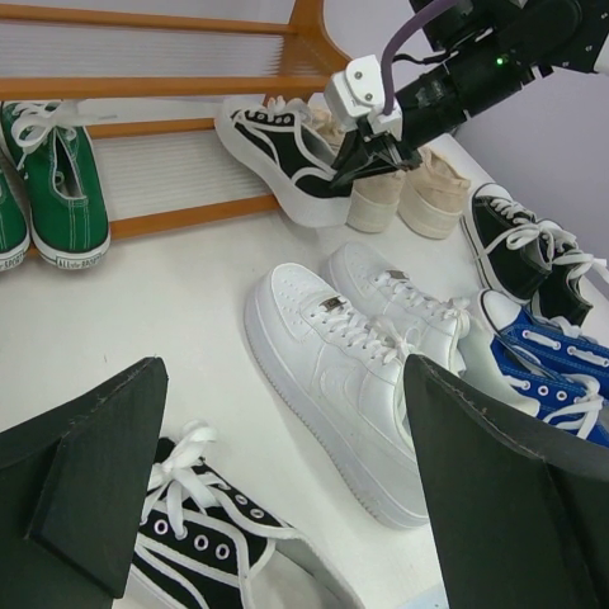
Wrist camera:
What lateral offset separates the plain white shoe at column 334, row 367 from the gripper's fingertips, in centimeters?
4.4 cm to the right, approximately.
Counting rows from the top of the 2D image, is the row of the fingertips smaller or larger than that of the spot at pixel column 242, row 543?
The row number is smaller for the fingertips.
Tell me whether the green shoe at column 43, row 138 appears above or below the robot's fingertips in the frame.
The green shoe at column 43, row 138 appears above the robot's fingertips in the frame.
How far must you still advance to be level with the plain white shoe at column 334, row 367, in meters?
Close to 0.153 m.
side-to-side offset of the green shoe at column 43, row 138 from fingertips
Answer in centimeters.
21.5 cm to the left.
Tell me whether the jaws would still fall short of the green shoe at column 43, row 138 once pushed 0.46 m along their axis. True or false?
false
